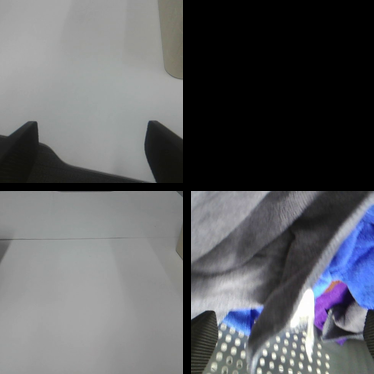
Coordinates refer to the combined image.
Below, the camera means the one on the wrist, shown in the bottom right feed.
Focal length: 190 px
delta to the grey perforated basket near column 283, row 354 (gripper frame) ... Left: 0.3 in, down: 3.4 in, forward: 2.5 in
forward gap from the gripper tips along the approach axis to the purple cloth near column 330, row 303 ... 3.2 in
